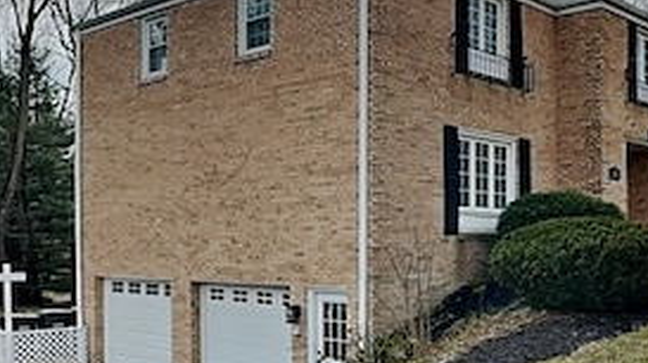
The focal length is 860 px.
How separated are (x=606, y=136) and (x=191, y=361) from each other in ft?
28.8

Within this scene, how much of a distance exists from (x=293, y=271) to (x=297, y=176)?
147 centimetres

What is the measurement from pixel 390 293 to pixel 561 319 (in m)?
2.47

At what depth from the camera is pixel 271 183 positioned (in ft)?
45.0

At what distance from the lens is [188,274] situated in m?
15.4

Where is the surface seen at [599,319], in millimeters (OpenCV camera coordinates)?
(3706, 1849, 11331)

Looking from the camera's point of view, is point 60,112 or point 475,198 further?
point 60,112

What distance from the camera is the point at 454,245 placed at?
13852 millimetres

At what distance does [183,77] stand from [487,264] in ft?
20.8

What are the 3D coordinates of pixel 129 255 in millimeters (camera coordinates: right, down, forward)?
(-3755, 1426, 16930)

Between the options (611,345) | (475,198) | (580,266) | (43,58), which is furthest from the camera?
(43,58)

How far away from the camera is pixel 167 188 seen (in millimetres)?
15938

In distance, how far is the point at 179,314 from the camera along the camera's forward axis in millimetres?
15568

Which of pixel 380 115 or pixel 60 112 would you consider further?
pixel 60 112

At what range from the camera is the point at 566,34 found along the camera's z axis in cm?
1639

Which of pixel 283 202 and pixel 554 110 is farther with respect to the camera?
pixel 554 110

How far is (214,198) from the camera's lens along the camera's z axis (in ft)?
48.6

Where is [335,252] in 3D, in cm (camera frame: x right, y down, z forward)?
(19, 105, 1267)

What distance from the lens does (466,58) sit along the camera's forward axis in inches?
558

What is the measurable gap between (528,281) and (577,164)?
4652 millimetres

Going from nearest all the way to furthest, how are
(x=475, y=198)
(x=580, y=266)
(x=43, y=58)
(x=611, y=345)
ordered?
1. (x=611, y=345)
2. (x=580, y=266)
3. (x=475, y=198)
4. (x=43, y=58)

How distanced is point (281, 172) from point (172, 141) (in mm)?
3102

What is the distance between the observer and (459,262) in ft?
45.6
